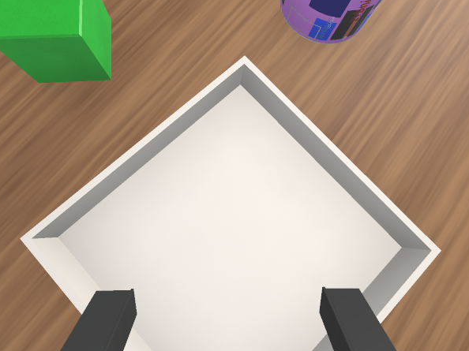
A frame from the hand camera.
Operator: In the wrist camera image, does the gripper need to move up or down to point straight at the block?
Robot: up
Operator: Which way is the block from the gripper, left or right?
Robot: left
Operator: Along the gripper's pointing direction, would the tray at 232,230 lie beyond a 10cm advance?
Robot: no
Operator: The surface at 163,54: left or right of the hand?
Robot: left
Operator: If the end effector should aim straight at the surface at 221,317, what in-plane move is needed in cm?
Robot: 0.4cm left / 5.1cm down
